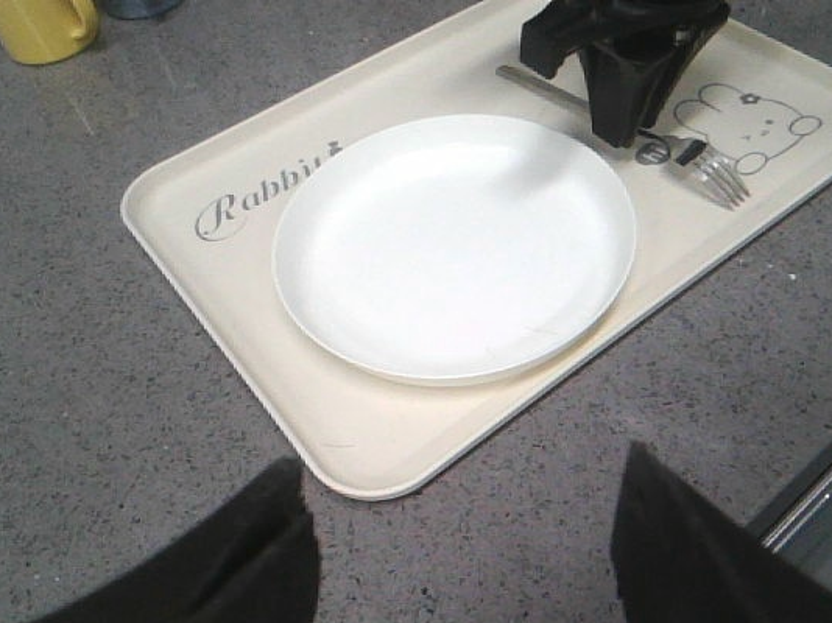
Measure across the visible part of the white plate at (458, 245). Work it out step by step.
True size ≈ 18.0 cm
Opposite edges: (274, 249), (633, 249)
Size in pixels = 633 - 274 = 359 px
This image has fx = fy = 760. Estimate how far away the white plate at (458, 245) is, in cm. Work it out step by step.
Distance from the camera = focal length × true size / size in pixels = 760 × 18.0 / 359 = 38.1 cm
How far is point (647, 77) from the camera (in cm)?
37.9
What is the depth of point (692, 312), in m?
0.368
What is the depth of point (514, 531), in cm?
30.9
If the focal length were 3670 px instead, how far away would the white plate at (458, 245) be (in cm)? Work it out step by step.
Distance from the camera = focal length × true size / size in pixels = 3670 × 18.0 / 359 = 184.0 cm
